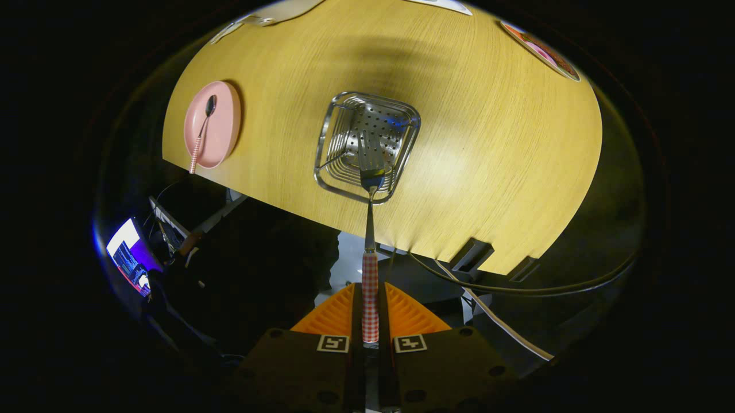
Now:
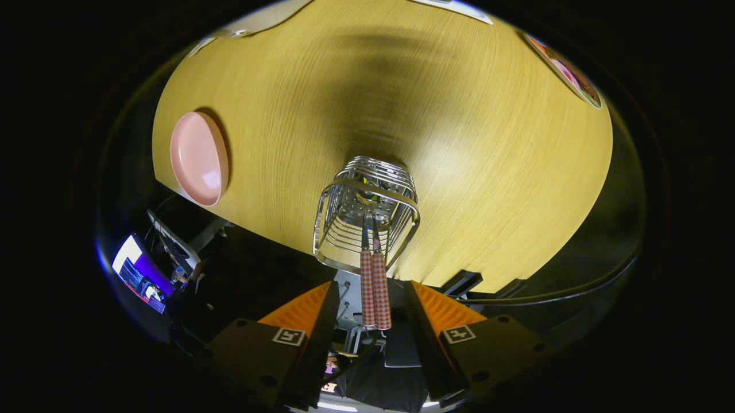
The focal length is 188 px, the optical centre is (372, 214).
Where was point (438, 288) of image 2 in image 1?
[446, 263]
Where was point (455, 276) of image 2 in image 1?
[463, 246]
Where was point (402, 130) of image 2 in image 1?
[402, 85]
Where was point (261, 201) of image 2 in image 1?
[266, 162]
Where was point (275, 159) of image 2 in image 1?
[286, 116]
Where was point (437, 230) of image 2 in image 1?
[442, 184]
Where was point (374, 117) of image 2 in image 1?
[377, 76]
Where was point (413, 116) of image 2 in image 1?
[410, 74]
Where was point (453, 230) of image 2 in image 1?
[458, 185]
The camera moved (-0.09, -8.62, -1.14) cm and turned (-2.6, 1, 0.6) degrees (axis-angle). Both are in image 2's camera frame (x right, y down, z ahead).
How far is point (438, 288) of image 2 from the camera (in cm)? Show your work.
In image 1: (446, 263)
Lens distortion: too large to triangulate
Estimated depth: about 35.3 cm
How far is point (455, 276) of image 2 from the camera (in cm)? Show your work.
In image 1: (463, 246)
Lens distortion: too large to triangulate
Estimated depth: about 32.0 cm
